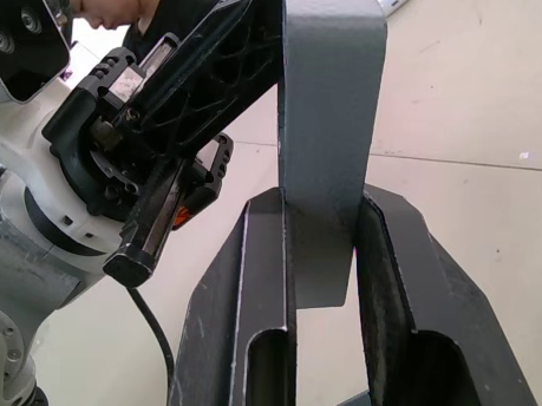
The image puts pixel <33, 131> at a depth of 160 millimetres.
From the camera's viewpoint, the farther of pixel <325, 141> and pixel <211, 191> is pixel <211, 191>.
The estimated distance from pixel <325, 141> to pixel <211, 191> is 87 millimetres.
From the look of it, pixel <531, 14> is 350 millimetres from the camera.
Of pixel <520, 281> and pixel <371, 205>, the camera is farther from pixel <520, 281>.
